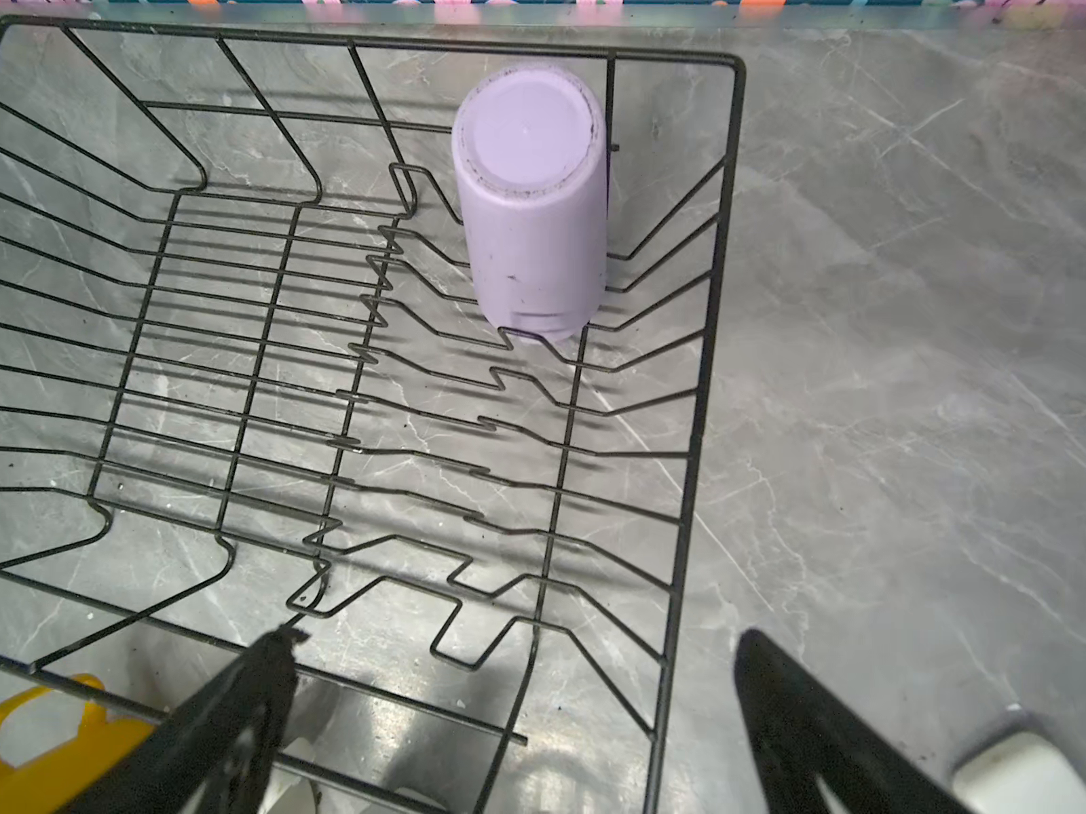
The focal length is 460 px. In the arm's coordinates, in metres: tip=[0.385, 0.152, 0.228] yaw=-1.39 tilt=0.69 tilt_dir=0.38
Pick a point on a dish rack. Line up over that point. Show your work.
Dish rack: pixel (218, 428)
Spot straight below the gripper: (558, 545)
Error right in the image ≈ -0.256 m
Error up in the image ≈ 0.078 m
Image right, in the arm's axes = (cos(yaw), sin(yaw)) = (cos(-1.39), sin(-1.39)) = (0.180, -0.984)
Image up, in the arm's axes = (-sin(yaw), cos(yaw)) = (0.984, 0.180)
Move = error right * image right + error up * image up = -0.256 * (0.180, -0.984) + 0.078 * (0.984, 0.180) = (0.031, 0.266) m
Goal = tip + move = (0.385, 0.152) + (0.031, 0.266) = (0.416, 0.418) m
Length of the move = sqrt(0.031^2 + 0.266^2) = 0.268 m
Lined up before moving (within 0.02 m)? 0.268 >= 0.02, so no
